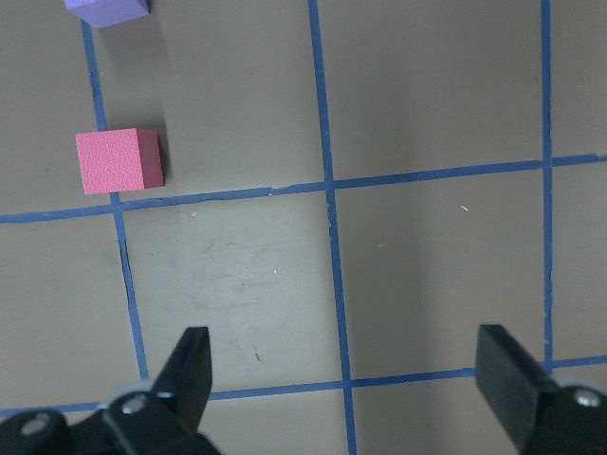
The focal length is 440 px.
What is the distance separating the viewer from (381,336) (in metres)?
0.520

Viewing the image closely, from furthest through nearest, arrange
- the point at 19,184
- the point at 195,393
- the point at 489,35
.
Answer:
the point at 19,184
the point at 489,35
the point at 195,393

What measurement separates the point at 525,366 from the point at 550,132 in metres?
0.440

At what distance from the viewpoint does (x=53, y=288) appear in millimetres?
514

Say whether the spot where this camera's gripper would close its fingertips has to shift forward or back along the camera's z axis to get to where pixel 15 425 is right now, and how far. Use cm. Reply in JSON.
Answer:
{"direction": "back", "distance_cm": 6.8}

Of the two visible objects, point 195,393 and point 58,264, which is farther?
point 58,264

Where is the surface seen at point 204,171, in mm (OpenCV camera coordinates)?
(-118, -61, 490)

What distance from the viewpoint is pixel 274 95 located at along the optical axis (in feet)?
1.563

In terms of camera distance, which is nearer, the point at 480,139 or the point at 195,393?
the point at 195,393

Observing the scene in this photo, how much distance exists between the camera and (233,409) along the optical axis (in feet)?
1.762

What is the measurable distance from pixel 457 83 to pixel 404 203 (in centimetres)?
13.8

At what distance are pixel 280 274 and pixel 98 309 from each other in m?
0.218

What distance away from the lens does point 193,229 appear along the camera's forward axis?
0.502 meters

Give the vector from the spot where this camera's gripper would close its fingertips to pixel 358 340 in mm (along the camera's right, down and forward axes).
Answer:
(45, 96, 362)

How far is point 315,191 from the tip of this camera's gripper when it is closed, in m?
0.343

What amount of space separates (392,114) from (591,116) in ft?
0.705

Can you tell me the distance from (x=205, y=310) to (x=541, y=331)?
0.392m

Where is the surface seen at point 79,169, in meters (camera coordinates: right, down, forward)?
(-0.257, -0.063, 0.491)

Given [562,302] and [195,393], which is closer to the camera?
[195,393]

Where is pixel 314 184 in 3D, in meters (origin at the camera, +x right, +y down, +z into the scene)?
(0.003, -0.046, 0.492)

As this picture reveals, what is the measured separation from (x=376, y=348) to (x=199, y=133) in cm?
31.8

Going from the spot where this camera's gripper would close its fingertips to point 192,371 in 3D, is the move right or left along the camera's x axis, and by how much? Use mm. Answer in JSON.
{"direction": "left", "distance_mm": 45}

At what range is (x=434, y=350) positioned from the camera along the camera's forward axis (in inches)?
20.57

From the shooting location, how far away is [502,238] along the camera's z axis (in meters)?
0.500

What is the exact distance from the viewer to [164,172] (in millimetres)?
491

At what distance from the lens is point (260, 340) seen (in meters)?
0.523

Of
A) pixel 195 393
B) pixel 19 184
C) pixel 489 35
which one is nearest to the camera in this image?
pixel 195 393
